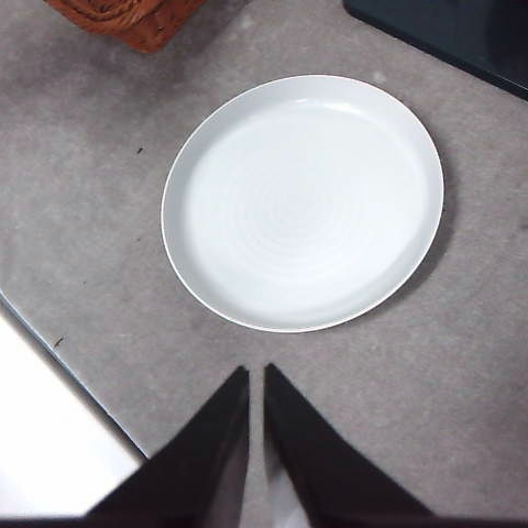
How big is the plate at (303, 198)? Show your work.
Real size ≈ 18.4 cm
Edges: (162, 203), (441, 203)
Size in the image = 441 − 162 = 279 px
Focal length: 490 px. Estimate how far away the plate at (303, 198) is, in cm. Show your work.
Depth = focal length × real size ÷ size in the image = 490 × 18.4 ÷ 279 = 32.3 cm
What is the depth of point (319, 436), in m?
0.086
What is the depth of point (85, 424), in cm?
32.4
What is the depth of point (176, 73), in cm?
41.0
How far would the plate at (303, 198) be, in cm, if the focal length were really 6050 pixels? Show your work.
Depth = focal length × real size ÷ size in the image = 6050 × 18.4 ÷ 279 = 399.0 cm
